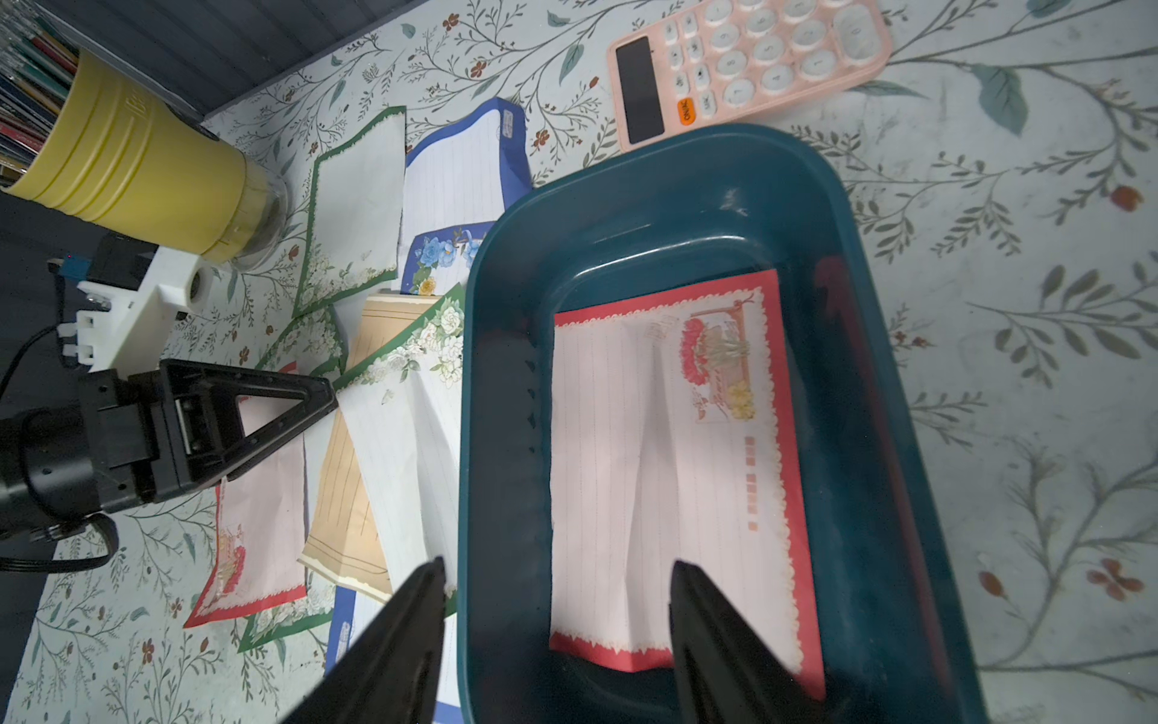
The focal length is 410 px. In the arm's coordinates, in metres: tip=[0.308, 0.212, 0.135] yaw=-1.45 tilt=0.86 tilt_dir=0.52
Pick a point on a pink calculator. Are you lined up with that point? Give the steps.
Pink calculator: at (745, 68)
Spot straight below the gripper: (661, 541)
Error right in the picture ≈ 0.066 m
Error up in the picture ≈ 0.234 m
Picture right, in the arm's axes = (cos(yaw), sin(yaw)) = (cos(-1.45), sin(-1.45)) = (0.121, -0.993)
Picture up, in the arm's axes = (-sin(yaw), cos(yaw)) = (0.993, 0.121)
Move = error right × picture right + error up × picture up = 0.066 × (0.121, -0.993) + 0.234 × (0.993, 0.121) = (0.240, -0.037) m
Target = tip + move = (0.308, 0.212) + (0.240, -0.037) = (0.548, 0.175) m
Length of the move = √(0.240² + (-0.037)²) = 0.243 m
Lined up (within 0.02 m)? 0.243 ≥ 0.02, so no
